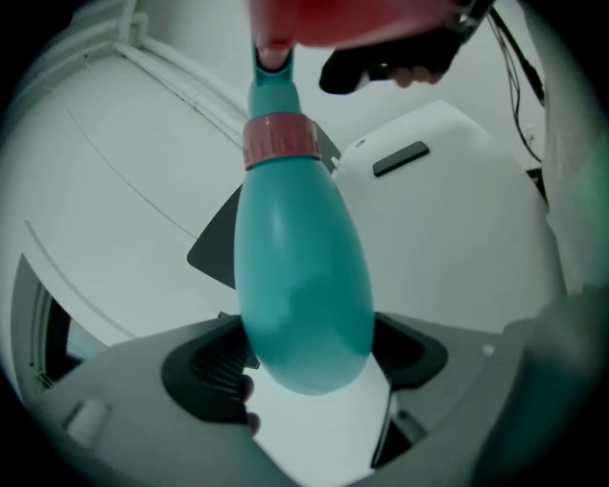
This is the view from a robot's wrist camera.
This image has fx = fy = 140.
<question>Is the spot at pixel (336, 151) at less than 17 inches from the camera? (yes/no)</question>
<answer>No.</answer>
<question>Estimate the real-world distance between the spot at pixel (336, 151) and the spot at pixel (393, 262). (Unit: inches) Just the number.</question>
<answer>26.6</answer>
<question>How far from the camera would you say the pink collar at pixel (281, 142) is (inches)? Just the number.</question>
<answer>2.0</answer>
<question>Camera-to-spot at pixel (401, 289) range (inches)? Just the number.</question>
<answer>6.8</answer>
